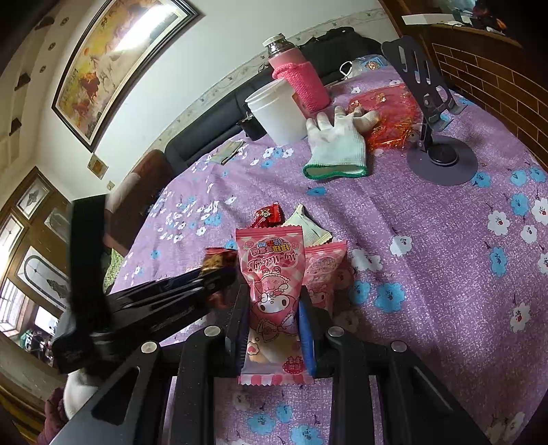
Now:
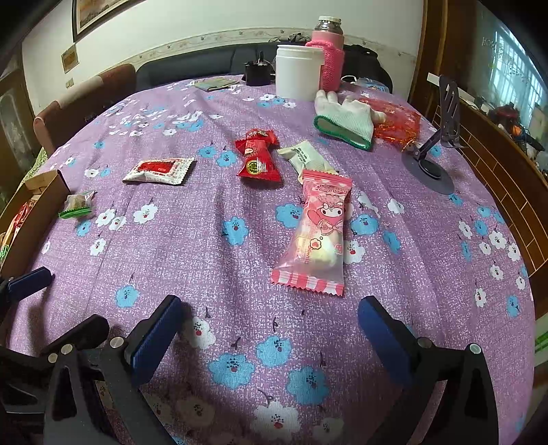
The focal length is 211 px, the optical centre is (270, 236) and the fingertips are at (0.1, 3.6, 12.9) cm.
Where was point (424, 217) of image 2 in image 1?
[439, 239]
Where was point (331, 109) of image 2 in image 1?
[320, 143]
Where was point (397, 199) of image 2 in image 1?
[403, 230]
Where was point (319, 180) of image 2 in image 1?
[316, 255]
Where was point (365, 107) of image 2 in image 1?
[348, 122]
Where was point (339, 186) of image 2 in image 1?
[333, 254]
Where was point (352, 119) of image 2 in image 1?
[340, 147]
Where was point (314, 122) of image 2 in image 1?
[305, 173]
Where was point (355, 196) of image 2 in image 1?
[349, 260]
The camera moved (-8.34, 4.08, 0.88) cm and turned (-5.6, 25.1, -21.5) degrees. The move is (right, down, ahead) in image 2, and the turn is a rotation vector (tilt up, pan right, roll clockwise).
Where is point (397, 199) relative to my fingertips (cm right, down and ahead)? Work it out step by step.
Match in image 1: (403, 230)
Lens distortion: noticeable, but triangulation still works here
Without the rotation = (403, 230) rotated by (5.6, -25.1, 21.5) degrees = (296, 238)
Shift in x = 296 - 397 = -101 px
Pixels from centre = 296 - 270 = 26 px
Depth = (focal length * move right - pixels from centre * move ahead) / shift = (211 * (-8.34) - 26 * 0.88) / (-101) = (-1759.74 - 22.88) / (-101) = -1782.62 / (-101) = 17.6 cm
Right of the camera ~ 12.4 cm
Down from the camera ~ -3.6 cm
Offset = (right, down, depth) - fingertips = (12.4, -3.6, 17.6) - (0.1, 3.6, 12.9) = (12.3, -7.2, 4.7) cm
Would closing now pinch that exact spot? no
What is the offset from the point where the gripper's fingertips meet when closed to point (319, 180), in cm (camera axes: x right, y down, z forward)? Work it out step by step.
Match in image 1: (316, 255)
Lens distortion: small
Without the rotation = (316, 255) rotated by (5.6, -25.1, 21.5) degrees = (218, 233)
Shift in x = 218 - 319 = -101 px
Pixels from centre = 218 - 270 = -52 px
Depth = (focal length * move right - pixels from centre * move ahead) / shift = (211 * (-8.34) - (-52) * 0.88) / (-101) = (-1759.74 - (-45.76)) / (-101) = -1713.98 / (-101) = 17.0 cm
Right of the camera ~ 4.1 cm
Down from the camera ~ -4.7 cm
Offset = (right, down, depth) - fingertips = (4.1, -4.7, 17.0) - (0.1, 3.6, 12.9) = (4.0, -8.3, 4.1) cm
Would closing now pinch that exact spot? no
